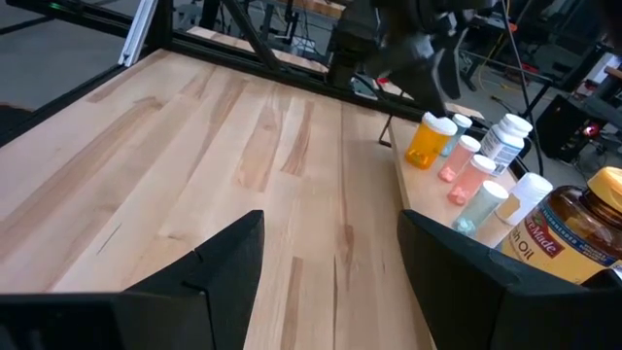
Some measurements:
How far away from the viewer does the point at (354, 66) sit? Answer in a sentence. -> The point at (354, 66) has a depth from the camera of 63.2 cm.
How far away from the viewer does the point at (152, 266) sit? Answer in a sentence. -> The point at (152, 266) has a depth from the camera of 27.1 cm.
How far away from the viewer does the point at (150, 114) sit? Answer in a sentence. -> The point at (150, 114) has a depth from the camera of 44.7 cm.
How far away from the viewer does the point at (569, 300) sit? Answer in a sentence. -> The point at (569, 300) has a depth from the camera of 4.6 cm.
How far away from the viewer does the point at (205, 237) sit? Answer in a sentence. -> The point at (205, 237) has a depth from the camera of 30.9 cm.
How far away from the viewer does the point at (107, 80) sit? Answer in a sentence. -> The point at (107, 80) has a depth from the camera of 48.6 cm.
If you measured straight from the point at (107, 80) to the point at (569, 300) with a ruler, what would you get? Answer in a sentence. -> A string stretched from the point at (107, 80) to the point at (569, 300) would measure 58.3 cm.
